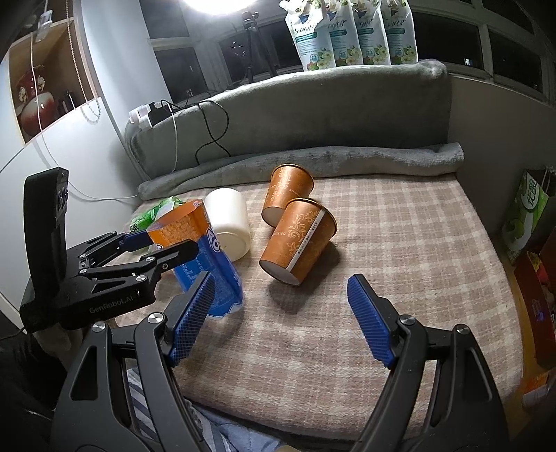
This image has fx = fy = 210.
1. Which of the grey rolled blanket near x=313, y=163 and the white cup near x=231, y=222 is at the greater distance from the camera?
The grey rolled blanket.
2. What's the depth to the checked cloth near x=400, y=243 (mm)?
Around 243 mm.
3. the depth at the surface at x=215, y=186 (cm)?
Around 49.2 cm.
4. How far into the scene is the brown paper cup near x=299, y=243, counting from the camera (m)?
Around 0.221 m.
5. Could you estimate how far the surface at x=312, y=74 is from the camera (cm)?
Around 32.4 cm.
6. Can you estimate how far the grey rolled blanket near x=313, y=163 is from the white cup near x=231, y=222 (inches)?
Around 8.1 in.
